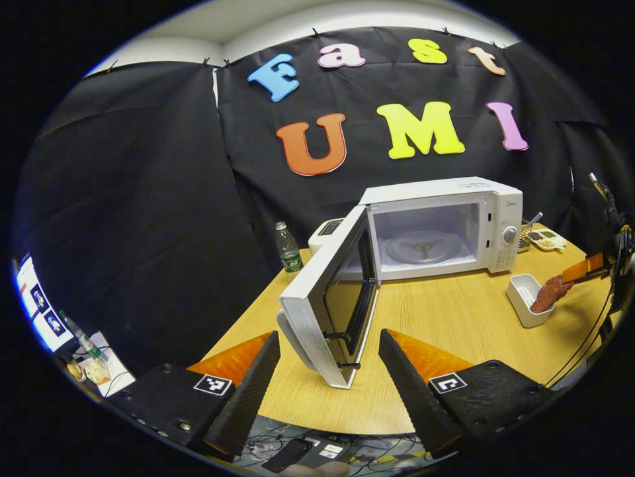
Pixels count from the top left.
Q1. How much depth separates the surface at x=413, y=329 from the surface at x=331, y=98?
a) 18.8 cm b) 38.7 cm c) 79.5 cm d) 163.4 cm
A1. b

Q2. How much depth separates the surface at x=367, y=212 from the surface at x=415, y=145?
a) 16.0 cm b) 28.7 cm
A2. b

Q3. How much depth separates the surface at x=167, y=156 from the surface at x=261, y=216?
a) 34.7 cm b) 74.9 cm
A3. a

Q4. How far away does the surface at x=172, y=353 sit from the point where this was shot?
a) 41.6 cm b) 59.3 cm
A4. b

